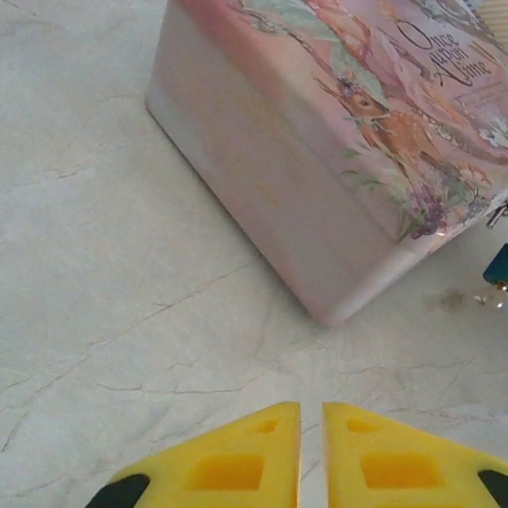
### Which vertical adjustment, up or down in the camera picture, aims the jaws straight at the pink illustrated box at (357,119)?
up

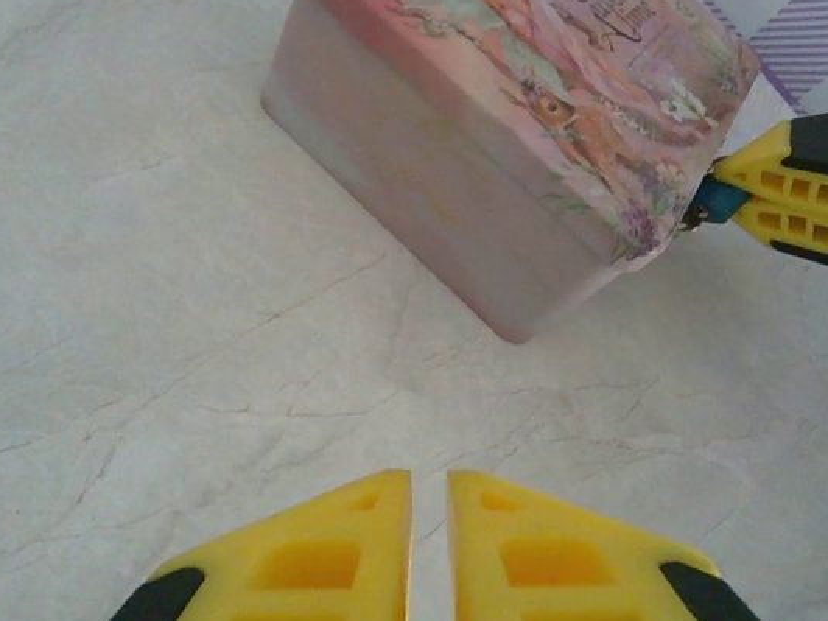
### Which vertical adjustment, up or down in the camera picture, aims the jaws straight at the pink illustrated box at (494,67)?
up

